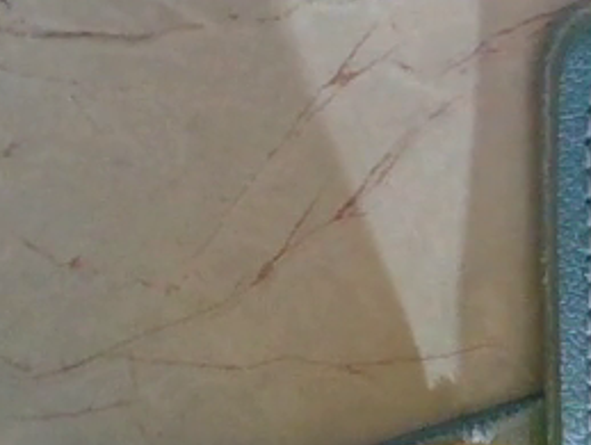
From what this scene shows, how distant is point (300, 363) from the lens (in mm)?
84

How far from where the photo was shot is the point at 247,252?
7.7cm

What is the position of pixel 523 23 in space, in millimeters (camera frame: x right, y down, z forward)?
(19, -17, 72)

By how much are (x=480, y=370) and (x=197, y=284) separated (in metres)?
0.03

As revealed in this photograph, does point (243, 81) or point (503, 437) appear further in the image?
point (503, 437)

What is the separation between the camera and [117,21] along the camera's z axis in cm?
6.6

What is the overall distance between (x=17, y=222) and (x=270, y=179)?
0.02 metres

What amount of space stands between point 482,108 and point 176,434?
0.04 m

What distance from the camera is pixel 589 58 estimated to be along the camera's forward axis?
0.232 ft

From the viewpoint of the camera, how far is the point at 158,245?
0.07 meters

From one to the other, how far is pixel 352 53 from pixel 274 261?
1.9 cm

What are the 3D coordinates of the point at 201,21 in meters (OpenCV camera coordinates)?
(-0.007, -0.015, 0.067)

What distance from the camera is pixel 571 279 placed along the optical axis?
0.08 metres

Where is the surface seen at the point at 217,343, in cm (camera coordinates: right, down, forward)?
(-0.6, 1.0, 8.1)

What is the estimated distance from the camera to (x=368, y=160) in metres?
0.07

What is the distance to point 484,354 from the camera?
89 mm

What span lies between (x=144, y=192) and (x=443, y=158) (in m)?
0.03

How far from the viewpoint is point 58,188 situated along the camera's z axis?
0.07 meters

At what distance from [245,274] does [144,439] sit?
0.02m
